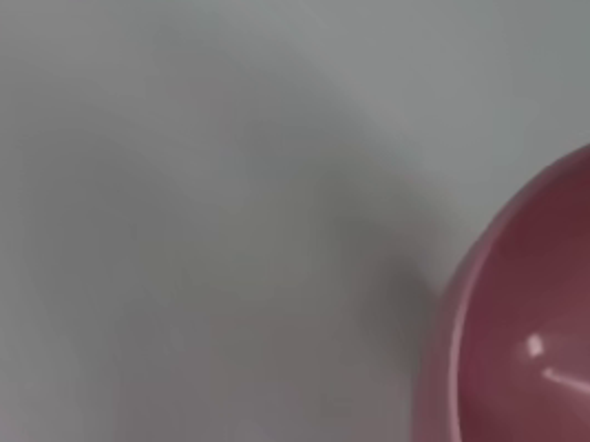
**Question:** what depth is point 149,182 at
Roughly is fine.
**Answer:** Measured from the camera, point 149,182 is 415 millimetres away.

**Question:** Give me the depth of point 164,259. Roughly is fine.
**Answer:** The camera sees point 164,259 at a depth of 411 millimetres.

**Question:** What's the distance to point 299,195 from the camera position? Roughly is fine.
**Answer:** Point 299,195 appears at a camera distance of 429 millimetres.

